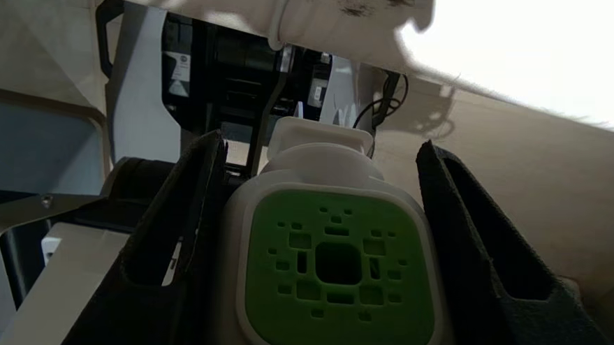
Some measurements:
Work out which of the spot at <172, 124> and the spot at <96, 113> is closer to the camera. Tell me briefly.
The spot at <172, 124> is closer.
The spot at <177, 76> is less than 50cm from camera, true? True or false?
False.
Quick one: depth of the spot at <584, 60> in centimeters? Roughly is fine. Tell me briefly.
30cm from the camera.
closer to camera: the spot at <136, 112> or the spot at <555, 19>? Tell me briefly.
The nearer one is the spot at <555, 19>.
